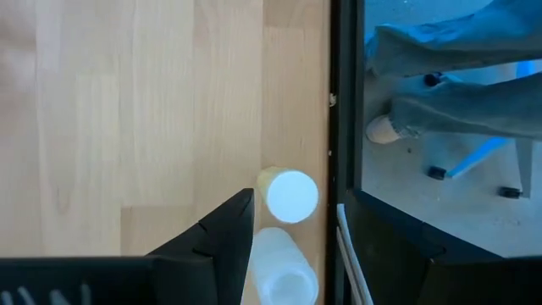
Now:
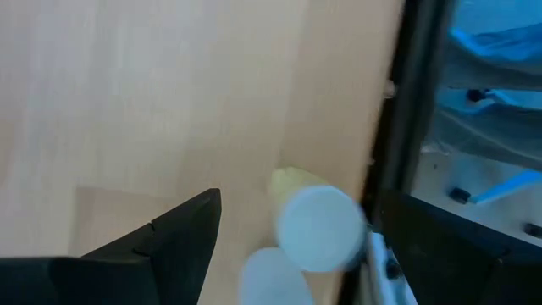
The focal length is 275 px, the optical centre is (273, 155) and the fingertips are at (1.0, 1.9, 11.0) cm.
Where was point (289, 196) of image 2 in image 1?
[269, 183]
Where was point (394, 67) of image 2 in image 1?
[331, 83]
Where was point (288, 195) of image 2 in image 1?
[268, 183]
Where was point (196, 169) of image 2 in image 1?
[205, 181]
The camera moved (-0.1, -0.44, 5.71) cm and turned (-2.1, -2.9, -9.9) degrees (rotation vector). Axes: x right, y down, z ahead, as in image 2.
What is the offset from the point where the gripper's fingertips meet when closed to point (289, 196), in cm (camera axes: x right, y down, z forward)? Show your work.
Same point in image 1: (269, 183)
Lens distortion: small
Without the rotation = (269, 183) rotated by (2.1, 2.9, 9.9) degrees = (279, 173)
Parallax in y = 173 - 196 = -23 px
Pixels from centre = 173 - 155 = 18 px
Depth = (focal length * move down - pixels from centre * move ahead) / parallax = (275 * (-0.44) - 18 * 5.71) / (-23) = (-121 - 102.78) / (-23) = -223.78 / (-23) = 9.7 cm
Right of the camera = (x - centre x) * depth / focal length = (289 - 273) * 9.7 / 275 = 0.6 cm
Down from the camera = (y - centre y) * depth / focal length = (196 - 155) * 9.7 / 275 = 1.4 cm
Offset = (right, down, depth) - fingertips = (0.6, 1.4, 9.7) - (1.0, 1.9, 11.0) = (-0.4, -0.5, -1.3) cm
Between the fingers? yes
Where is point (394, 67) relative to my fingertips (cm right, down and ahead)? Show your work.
Same point in image 1: (331, 83)
Lens distortion: small
Without the rotation = (331, 83) rotated by (2.1, 2.9, 9.9) degrees = (359, 84)
Parallax in x = 359 - 394 = -35 px
Pixels from centre = 359 - 273 = 86 px
Depth = (focal length * move right - pixels from centre * move ahead) / parallax = (275 * (-0.1) - 86 * 5.71) / (-35) = (-27.5 - 491.06) / (-35) = -518.56 / (-35) = 14.8 cm
Right of the camera = (x - centre x) * depth / focal length = (394 - 273) * 14.8 / 275 = 6.5 cm
Down from the camera = (y - centre y) * depth / focal length = (67 - 155) * 14.8 / 275 = -4.7 cm
Offset = (right, down, depth) - fingertips = (6.5, -4.7, 14.8) - (1.0, 1.9, 11.0) = (5.5, -6.6, 3.8) cm
Between the fingers? no
